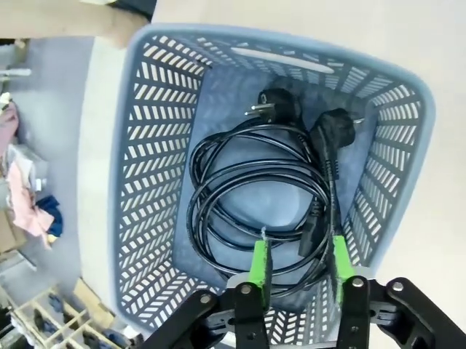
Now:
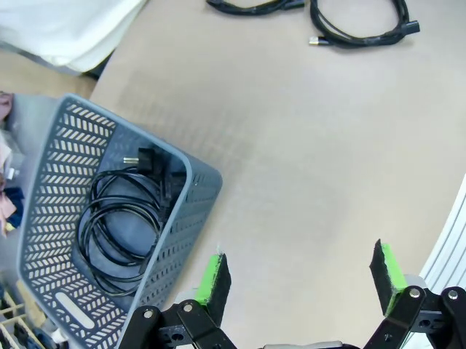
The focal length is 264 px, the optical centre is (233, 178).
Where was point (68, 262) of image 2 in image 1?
[171, 268]
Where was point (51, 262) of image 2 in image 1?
[152, 278]
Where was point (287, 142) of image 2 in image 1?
[433, 58]
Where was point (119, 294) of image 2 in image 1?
hidden
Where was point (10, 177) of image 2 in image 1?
[39, 188]
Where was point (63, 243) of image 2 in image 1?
[162, 248]
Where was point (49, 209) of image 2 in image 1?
[141, 213]
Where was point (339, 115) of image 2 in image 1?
out of view
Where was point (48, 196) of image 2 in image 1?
[138, 195]
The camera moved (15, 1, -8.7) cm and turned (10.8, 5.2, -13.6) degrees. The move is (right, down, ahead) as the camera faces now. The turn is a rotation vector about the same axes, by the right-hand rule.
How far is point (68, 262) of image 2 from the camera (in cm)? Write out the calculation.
In image 1: (171, 268)
Lens distortion: too large to triangulate
Estimated depth ≈ 40.6 cm
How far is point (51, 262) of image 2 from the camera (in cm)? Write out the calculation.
In image 1: (152, 278)
Lens distortion: too large to triangulate
Estimated depth ≈ 36.8 cm
